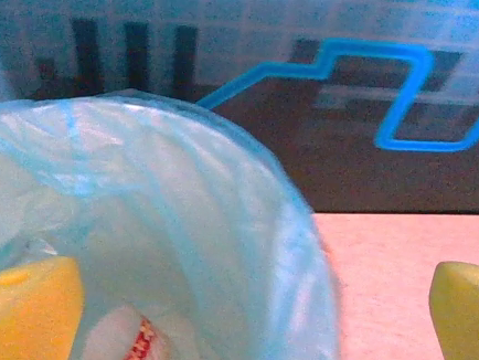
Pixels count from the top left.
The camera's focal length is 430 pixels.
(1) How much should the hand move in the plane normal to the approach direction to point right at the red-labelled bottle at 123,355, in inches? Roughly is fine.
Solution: Shift 4 in left and 10 in down.
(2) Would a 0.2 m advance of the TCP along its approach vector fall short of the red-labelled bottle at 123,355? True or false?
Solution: false
